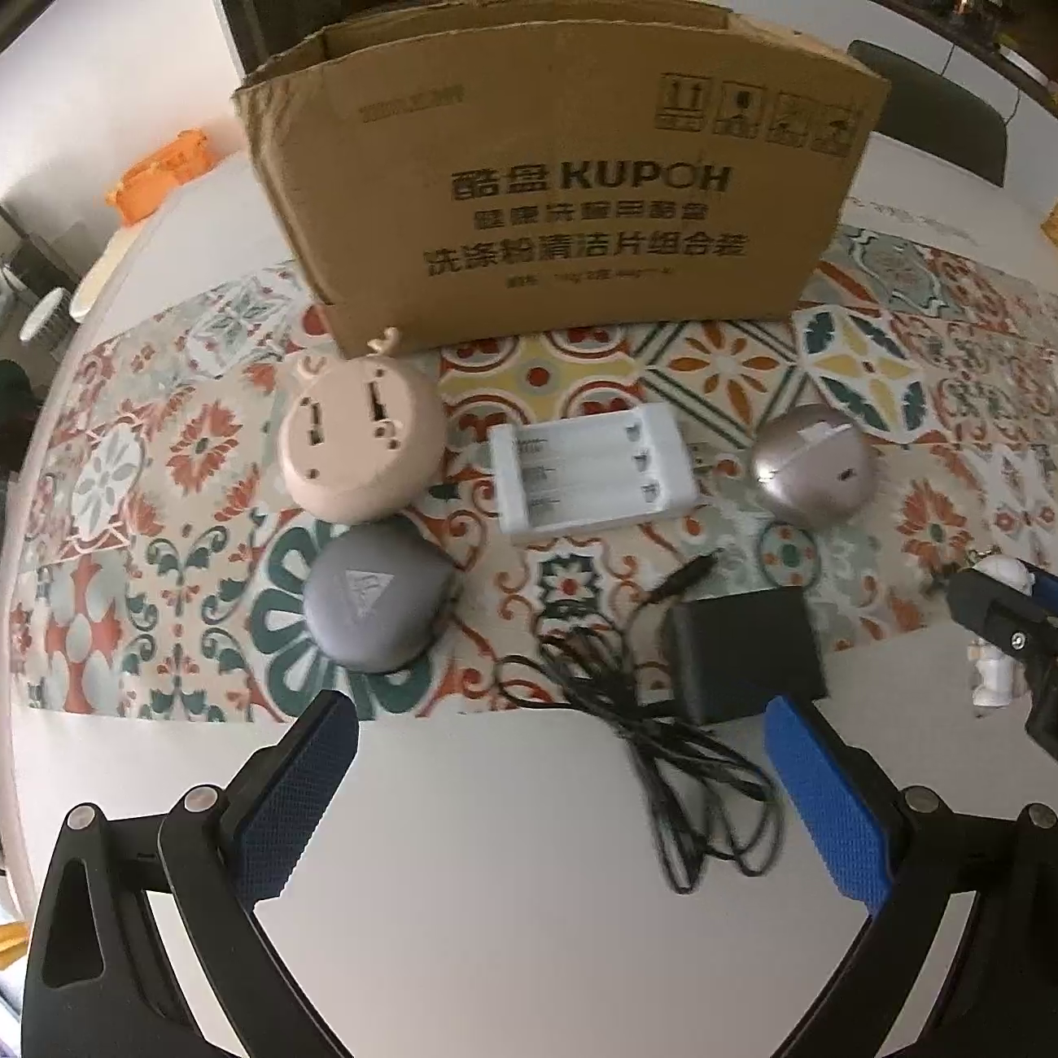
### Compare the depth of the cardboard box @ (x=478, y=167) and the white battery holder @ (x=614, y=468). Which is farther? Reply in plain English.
Looking at the cardboard box @ (x=478, y=167) and the white battery holder @ (x=614, y=468), the one further back is the white battery holder.

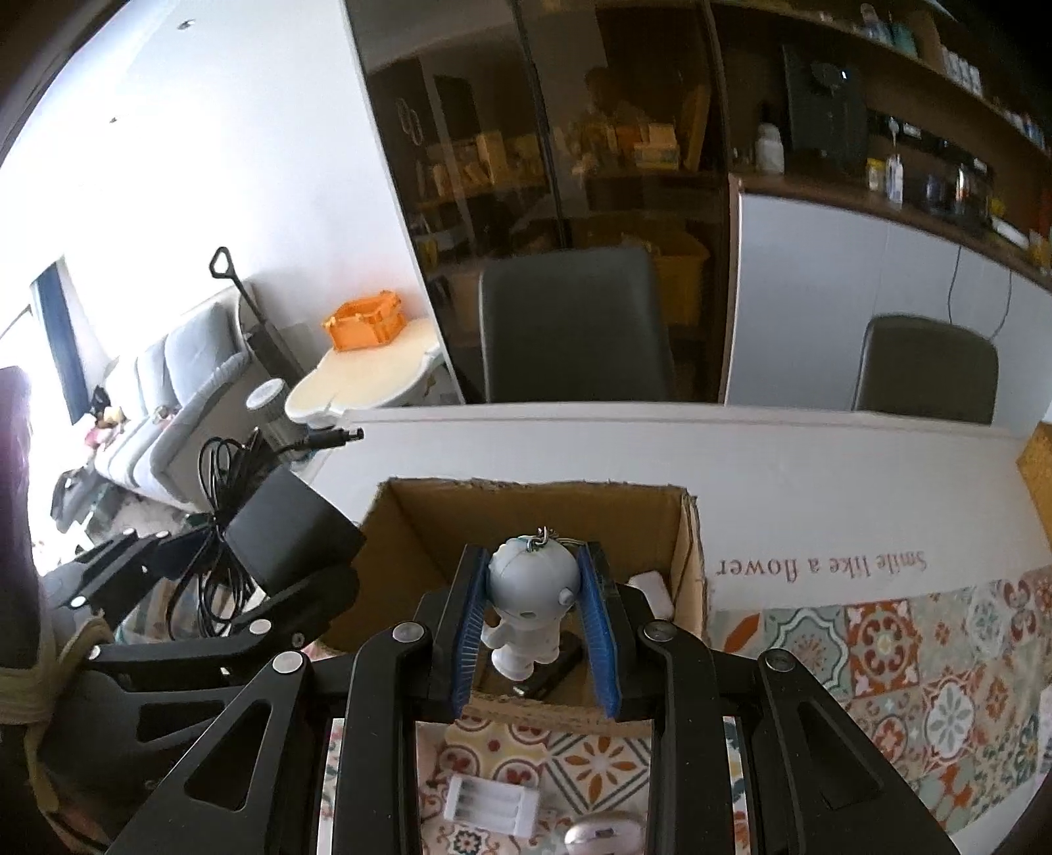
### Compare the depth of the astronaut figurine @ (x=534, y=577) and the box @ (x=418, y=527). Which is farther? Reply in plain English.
Looking at the astronaut figurine @ (x=534, y=577) and the box @ (x=418, y=527), the one further back is the box.

